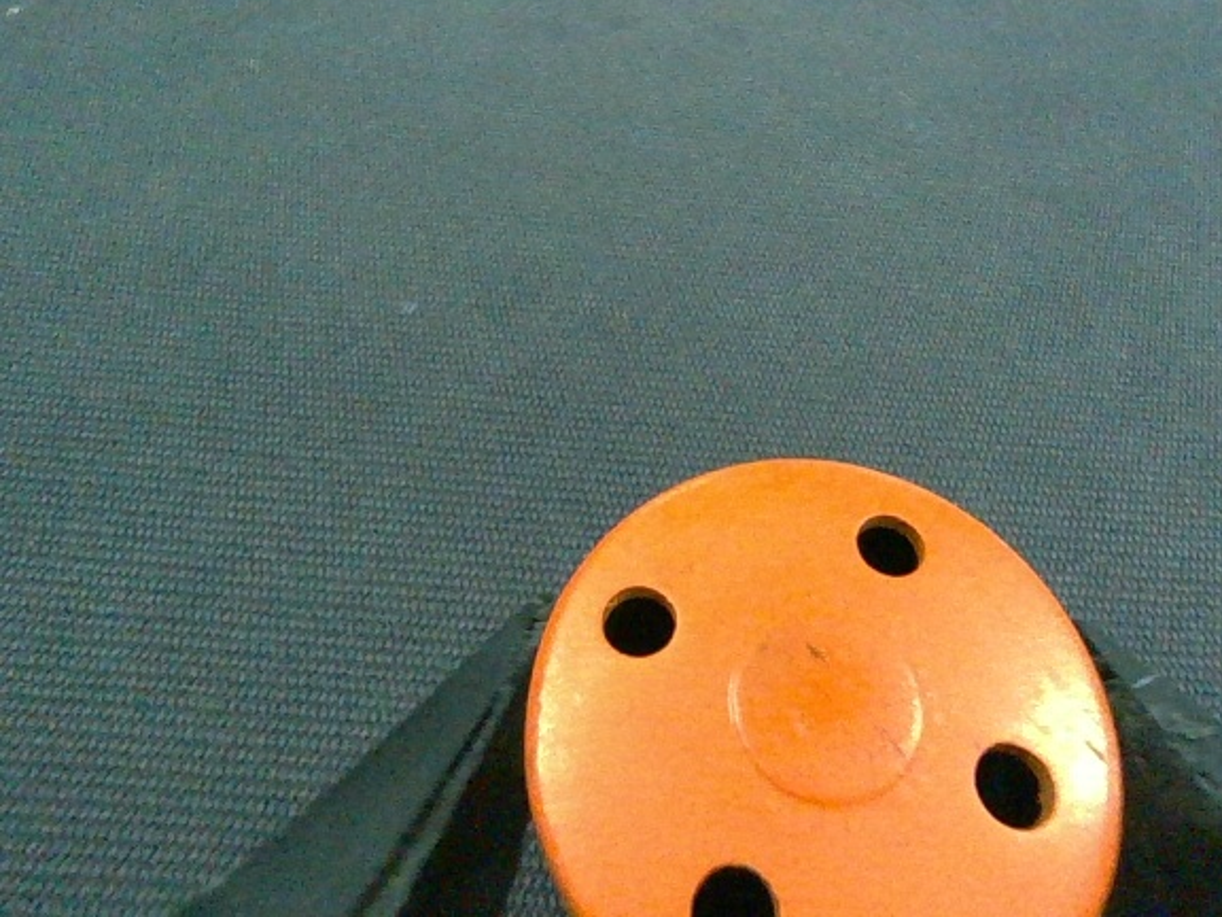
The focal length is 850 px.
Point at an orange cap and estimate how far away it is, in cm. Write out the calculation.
Position in the image: (826, 701)
Edge pixels: (531, 688), (1102, 688)
Size in pixels = 1102 - 531 = 571 px
Real size ~ 5.0 cm
Distance from the camera = focal length * real size / size in pixels = 850 * 5.0 / 571 = 7.4 cm
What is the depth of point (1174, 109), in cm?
25.4
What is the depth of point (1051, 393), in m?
0.176
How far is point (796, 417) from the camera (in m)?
0.168
